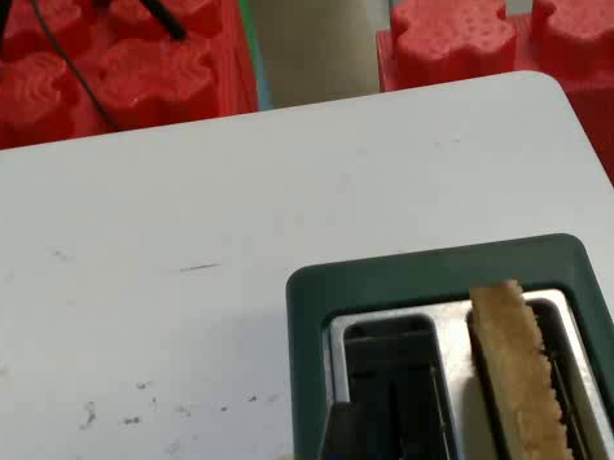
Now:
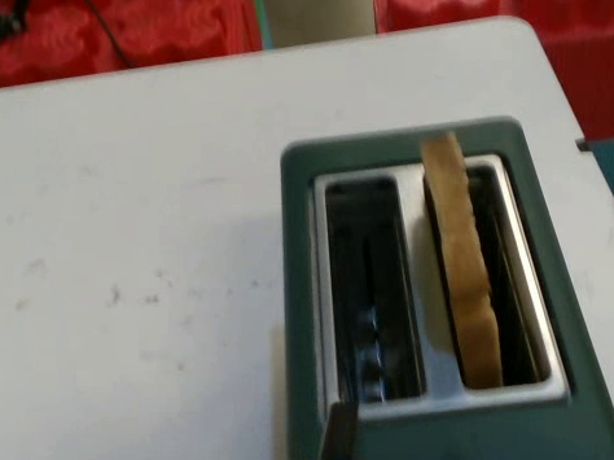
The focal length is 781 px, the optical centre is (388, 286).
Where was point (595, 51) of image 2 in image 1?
out of view
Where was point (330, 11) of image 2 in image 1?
[326, 40]
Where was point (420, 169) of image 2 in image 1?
[463, 308]
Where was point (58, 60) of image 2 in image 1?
[32, 115]
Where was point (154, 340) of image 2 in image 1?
out of view
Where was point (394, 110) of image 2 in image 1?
[408, 181]
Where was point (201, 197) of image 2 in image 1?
[190, 288]
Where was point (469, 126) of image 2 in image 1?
[522, 248]
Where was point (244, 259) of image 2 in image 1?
[239, 366]
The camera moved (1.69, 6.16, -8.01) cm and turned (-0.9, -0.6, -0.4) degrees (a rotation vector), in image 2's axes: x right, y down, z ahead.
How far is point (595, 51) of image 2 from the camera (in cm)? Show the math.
Same point in image 1: out of view, so can't triangulate
Depth ~ 89.2 cm
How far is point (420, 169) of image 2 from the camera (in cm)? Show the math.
Same point in image 1: (463, 308)
Lens distortion: small
Without the rotation = (463, 308) rotated by (0.9, 0.6, 0.4) degrees = (471, 296)
Disparity in y = 296 - 169 = 127 px
Pixels from centre = 296 - 286 = 10 px
Depth = (focal length * move down - pixels from centre * move ahead) / disparity = (781 * 6.16 - 10 * (-8.01)) / 127 = (4810.96 - (-80.1)) / 127 = 4891.06 / 127 = 38.5 cm
